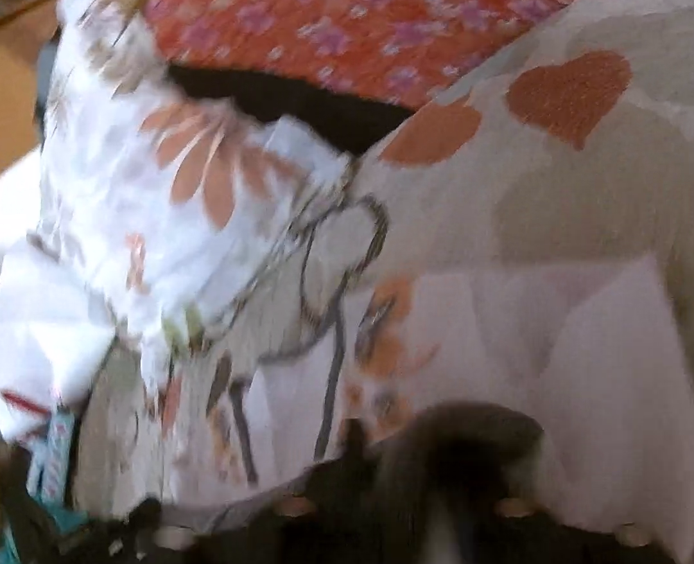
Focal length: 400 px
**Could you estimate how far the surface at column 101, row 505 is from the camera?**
555 millimeters.

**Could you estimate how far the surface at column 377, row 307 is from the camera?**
225 millimeters.

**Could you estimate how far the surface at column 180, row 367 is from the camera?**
490 millimeters.

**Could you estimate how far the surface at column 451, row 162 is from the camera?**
248 millimeters.

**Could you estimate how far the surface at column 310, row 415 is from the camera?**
231 millimeters.

